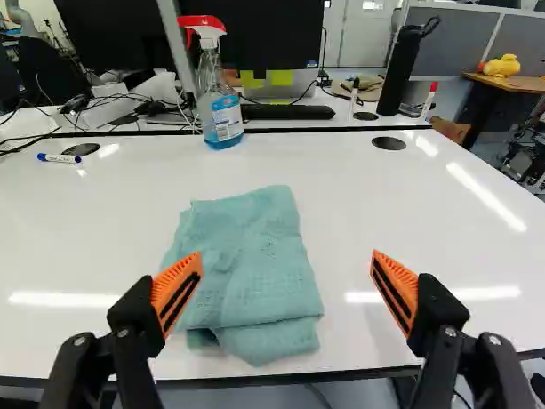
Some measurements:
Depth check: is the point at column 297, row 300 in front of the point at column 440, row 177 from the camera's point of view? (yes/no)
yes
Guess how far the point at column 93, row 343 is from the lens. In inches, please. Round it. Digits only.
4
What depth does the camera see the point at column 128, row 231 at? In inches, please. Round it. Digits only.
13
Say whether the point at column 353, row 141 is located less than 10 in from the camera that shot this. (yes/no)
no
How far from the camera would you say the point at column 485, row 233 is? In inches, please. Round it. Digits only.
12
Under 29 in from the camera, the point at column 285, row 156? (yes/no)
yes
